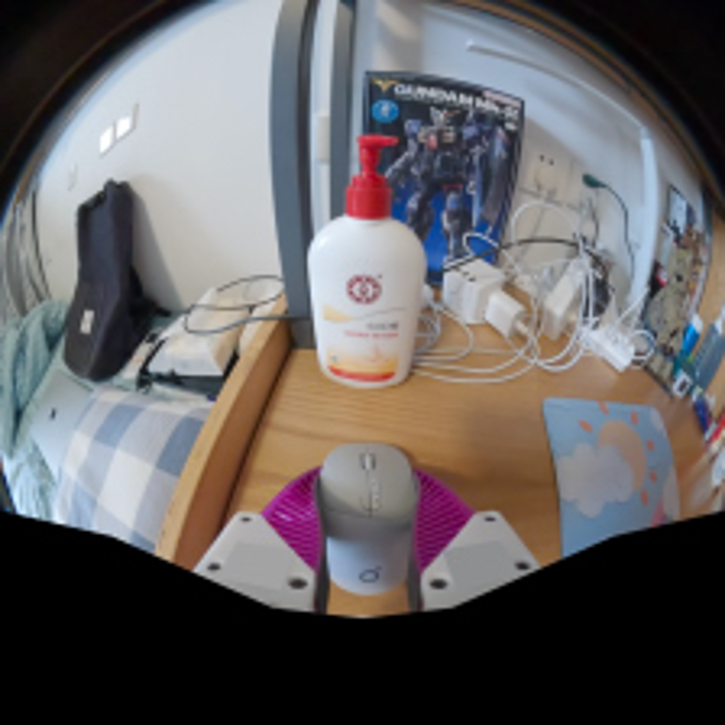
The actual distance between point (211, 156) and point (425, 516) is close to 0.553 metres.
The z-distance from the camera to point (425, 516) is 0.102 metres.
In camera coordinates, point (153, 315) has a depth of 0.556 metres.
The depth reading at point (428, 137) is 0.225 metres.
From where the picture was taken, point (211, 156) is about 0.332 metres away.
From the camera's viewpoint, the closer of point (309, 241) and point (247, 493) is point (247, 493).
